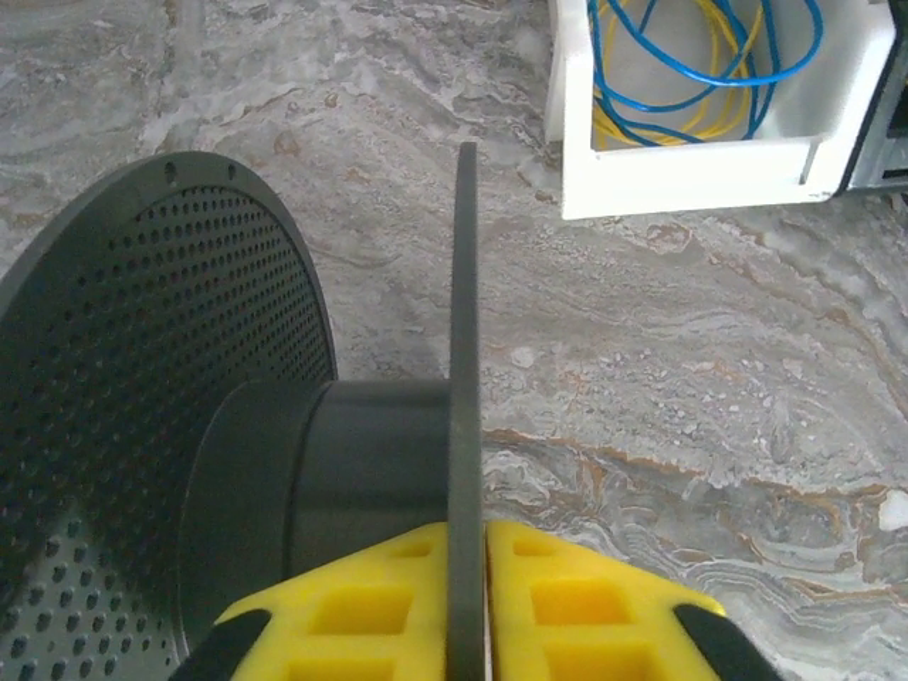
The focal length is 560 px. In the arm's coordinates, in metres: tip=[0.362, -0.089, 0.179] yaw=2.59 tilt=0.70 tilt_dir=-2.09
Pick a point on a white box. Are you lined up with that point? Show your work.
White box: at (792, 162)
Going straight down, the gripper lands at: (468, 550)
Gap right in the picture ≈ 0.137 m
Gap up in the picture ≈ 0.144 m
Picture right, in the arm's axes = (cos(yaw), sin(yaw)) = (cos(2.59), sin(2.59)) = (-0.852, 0.524)
Picture up, in the arm's axes = (-sin(yaw), cos(yaw)) = (-0.524, -0.852)
Move = gap right × picture right + gap up × picture up = 0.137 × (-0.852, 0.524) + 0.144 × (-0.524, -0.852) = (-0.192, -0.051) m
New position = tip + move = (0.362, -0.089) + (-0.192, -0.051) = (0.170, -0.140) m
Distance to move = √((-0.192)² + (-0.051)²) = 0.199 m
Lined up (within 0.02 m)? 0.199 ≥ 0.02, so no
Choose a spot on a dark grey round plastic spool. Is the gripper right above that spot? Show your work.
Dark grey round plastic spool: at (168, 291)
Going straight down, the gripper lands at: (468, 550)
Gap right in the picture ≈ -0.066 m
Gap up in the picture ≈ 0.051 m
Picture right, in the arm's axes = (cos(yaw), sin(yaw)) = (cos(2.59), sin(2.59)) = (-0.852, 0.524)
Picture up, in the arm's axes = (-sin(yaw), cos(yaw)) = (-0.524, -0.852)
Move = gap right × picture right + gap up × picture up = -0.066 × (-0.852, 0.524) + 0.051 × (-0.524, -0.852) = (0.030, -0.078) m
New position = tip + move = (0.362, -0.089) + (0.030, -0.078) = (0.392, -0.167) m
Distance to move = √(0.030² + (-0.078)²) = 0.084 m
Lined up (within 0.02 m)? 0.084 ≥ 0.02, so no
